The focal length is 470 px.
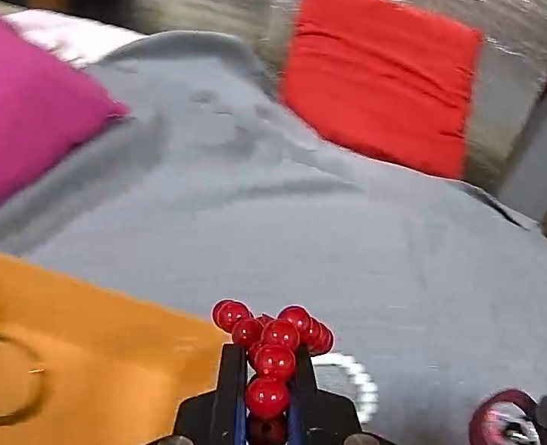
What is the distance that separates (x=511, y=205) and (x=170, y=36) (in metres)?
0.993

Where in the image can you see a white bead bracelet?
(354,377)

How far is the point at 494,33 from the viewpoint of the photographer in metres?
0.914

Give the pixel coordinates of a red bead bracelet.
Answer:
[272, 340]

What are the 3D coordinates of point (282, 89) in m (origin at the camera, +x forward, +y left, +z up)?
(0.823, -0.018, 0.241)

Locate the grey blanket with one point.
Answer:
(335,211)

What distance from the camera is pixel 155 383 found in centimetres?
26.5

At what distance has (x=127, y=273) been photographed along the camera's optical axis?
0.349m

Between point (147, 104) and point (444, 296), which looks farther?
point (147, 104)

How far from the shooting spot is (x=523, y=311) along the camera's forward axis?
19.04 inches

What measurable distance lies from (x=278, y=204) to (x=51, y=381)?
1.063 feet

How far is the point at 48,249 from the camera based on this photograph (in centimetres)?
33.9

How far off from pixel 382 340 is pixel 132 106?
0.367 meters

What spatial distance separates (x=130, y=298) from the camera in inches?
9.30

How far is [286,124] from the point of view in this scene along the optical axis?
0.673m

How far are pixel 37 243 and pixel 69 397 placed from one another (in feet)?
0.493

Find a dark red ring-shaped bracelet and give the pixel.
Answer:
(509,430)

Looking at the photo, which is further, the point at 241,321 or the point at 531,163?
the point at 531,163

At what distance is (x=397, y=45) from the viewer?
2.849ft

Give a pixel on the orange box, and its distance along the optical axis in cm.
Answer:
[138, 324], 24.7 cm

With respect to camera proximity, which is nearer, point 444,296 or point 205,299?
point 205,299

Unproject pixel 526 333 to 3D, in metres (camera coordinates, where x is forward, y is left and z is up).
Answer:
(0.448, -0.279, -0.120)
